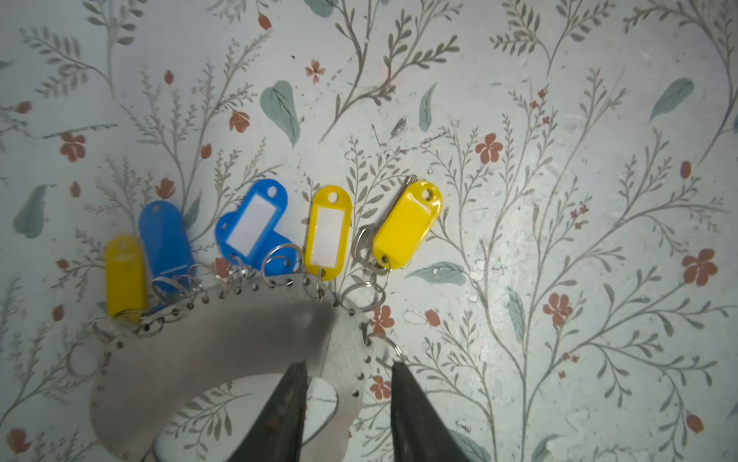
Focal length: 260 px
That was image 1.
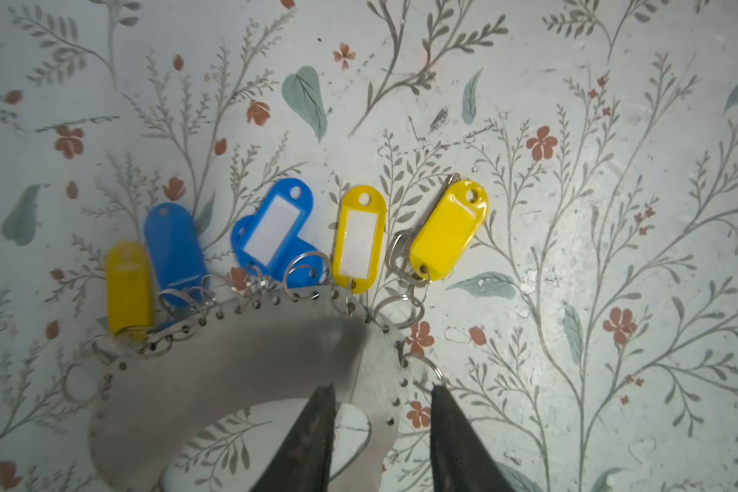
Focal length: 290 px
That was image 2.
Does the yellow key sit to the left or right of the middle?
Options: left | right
left
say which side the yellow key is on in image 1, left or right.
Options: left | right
left
